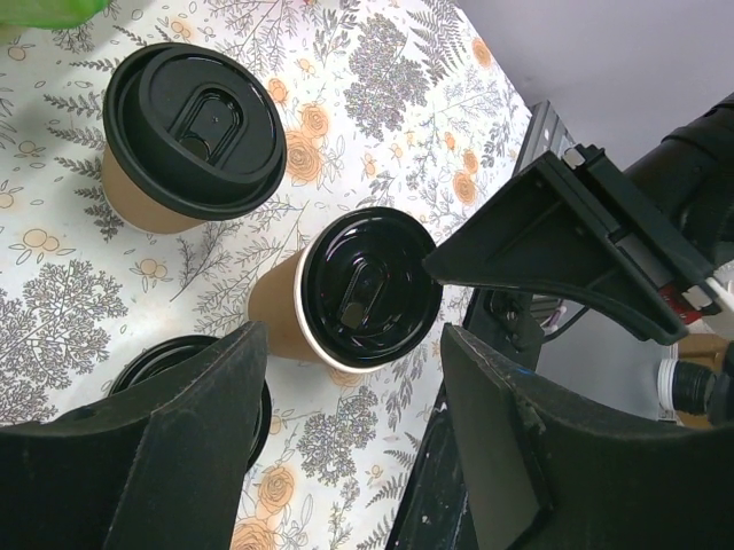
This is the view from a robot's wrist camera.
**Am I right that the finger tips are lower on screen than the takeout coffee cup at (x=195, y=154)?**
yes

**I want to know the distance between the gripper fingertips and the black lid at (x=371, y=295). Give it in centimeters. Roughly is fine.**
11

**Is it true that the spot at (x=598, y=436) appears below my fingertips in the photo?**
yes

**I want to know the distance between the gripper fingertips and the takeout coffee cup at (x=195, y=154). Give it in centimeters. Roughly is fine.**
12

